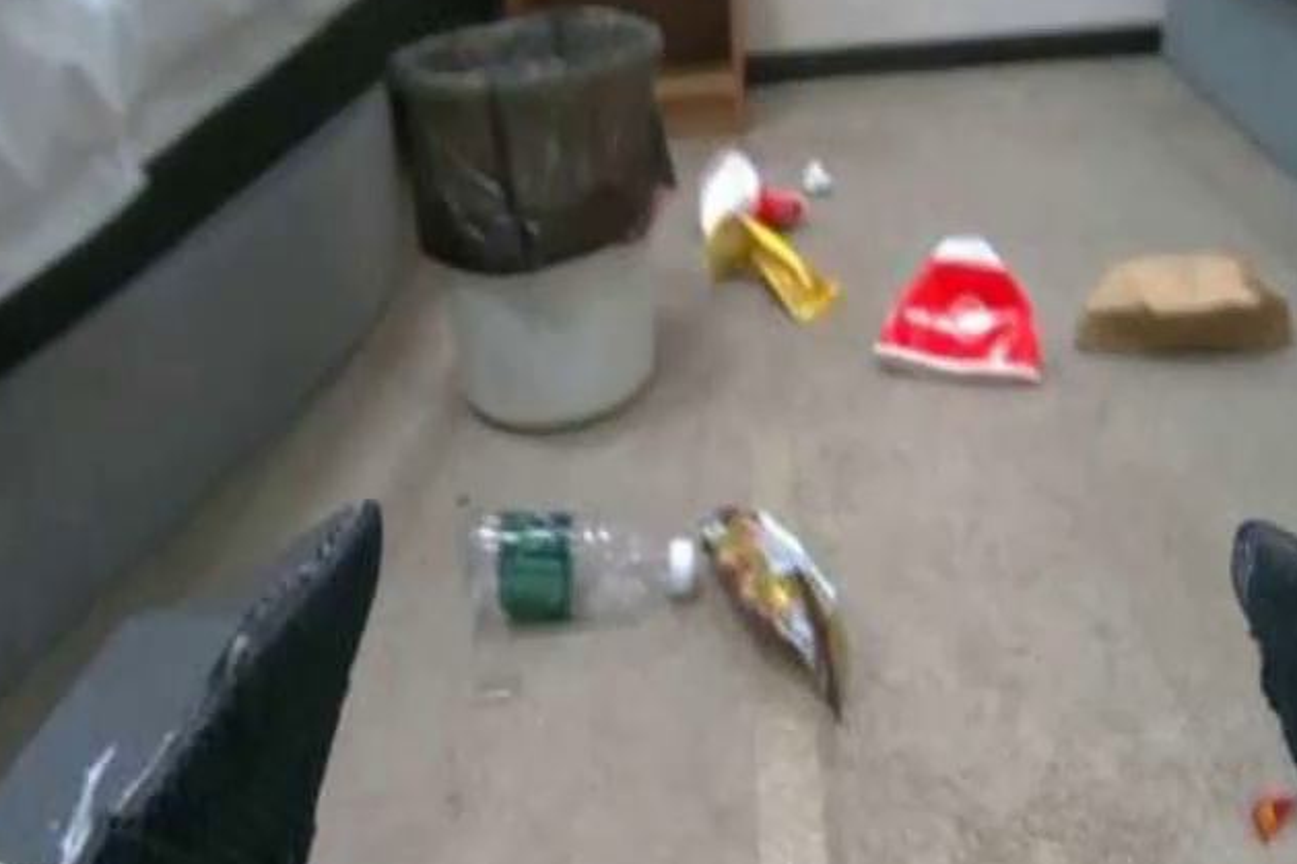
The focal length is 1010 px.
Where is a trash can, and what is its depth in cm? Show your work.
Pixel: (541, 172)
Endpoints: (422, 242), (656, 201)
Span in pixels = sqrt((656 - 422)^2 + (242 - 201)^2) = 238 px
Real span ≈ 21.7 cm
Depth = focal length * real span / span in pixels = 1010 * 21.7 / 238 = 92.1 cm
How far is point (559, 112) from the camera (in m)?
0.850
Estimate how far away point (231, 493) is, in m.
0.930
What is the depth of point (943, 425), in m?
0.917
